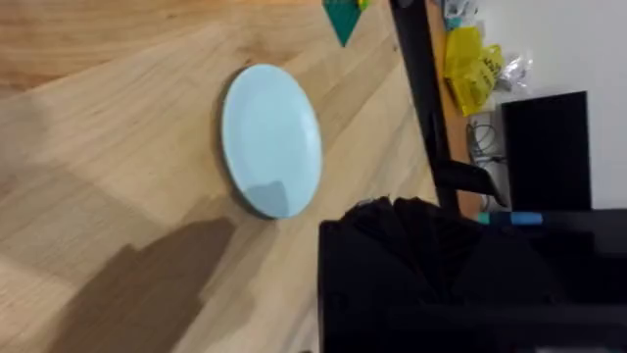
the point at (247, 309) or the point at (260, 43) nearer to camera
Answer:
The point at (247, 309)
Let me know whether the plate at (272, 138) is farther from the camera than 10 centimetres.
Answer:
Yes
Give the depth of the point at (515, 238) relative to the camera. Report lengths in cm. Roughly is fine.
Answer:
About 15 centimetres
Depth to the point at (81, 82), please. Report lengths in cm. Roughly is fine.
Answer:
About 16 centimetres
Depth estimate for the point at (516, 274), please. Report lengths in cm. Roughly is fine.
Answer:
About 13 centimetres
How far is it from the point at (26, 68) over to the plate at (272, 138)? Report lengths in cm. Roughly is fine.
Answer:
About 15 centimetres
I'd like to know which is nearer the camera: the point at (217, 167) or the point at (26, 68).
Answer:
The point at (26, 68)
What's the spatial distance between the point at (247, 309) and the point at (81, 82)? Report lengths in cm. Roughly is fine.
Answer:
About 16 centimetres
